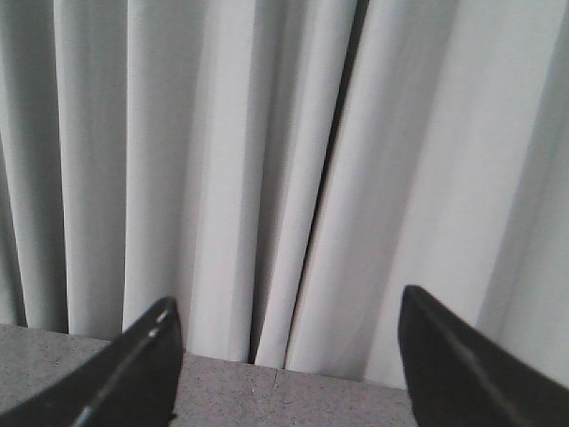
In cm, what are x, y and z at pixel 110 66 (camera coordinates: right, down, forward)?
(-21.7, -18.4, 57.5)

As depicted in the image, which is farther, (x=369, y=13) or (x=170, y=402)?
(x=369, y=13)

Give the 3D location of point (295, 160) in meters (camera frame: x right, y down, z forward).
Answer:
(0.013, -0.066, 0.566)

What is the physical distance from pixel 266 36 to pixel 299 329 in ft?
1.261

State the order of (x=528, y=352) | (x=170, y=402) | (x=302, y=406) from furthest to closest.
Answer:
(x=528, y=352) → (x=302, y=406) → (x=170, y=402)

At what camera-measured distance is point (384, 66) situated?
0.516m

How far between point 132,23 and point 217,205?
0.233 metres

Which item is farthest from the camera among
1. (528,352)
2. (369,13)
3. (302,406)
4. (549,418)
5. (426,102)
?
(528,352)

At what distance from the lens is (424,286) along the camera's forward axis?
63.1 centimetres

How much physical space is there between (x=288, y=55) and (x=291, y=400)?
434mm

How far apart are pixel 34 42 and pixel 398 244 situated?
1.773 feet

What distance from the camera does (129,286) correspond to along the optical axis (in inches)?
25.38

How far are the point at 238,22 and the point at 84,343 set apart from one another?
0.492 m

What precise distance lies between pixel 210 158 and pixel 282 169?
92 mm

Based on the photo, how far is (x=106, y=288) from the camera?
0.699 m

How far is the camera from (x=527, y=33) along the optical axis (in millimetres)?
496

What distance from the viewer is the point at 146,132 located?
1.877 feet

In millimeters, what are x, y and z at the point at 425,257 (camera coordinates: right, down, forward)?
(189, 59, 621)

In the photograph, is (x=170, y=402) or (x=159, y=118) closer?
(x=170, y=402)

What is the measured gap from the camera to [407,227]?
624 mm

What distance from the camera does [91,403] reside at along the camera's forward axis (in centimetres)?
7.0

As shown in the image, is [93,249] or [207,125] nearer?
[207,125]

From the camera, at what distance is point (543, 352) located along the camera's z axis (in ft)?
2.120
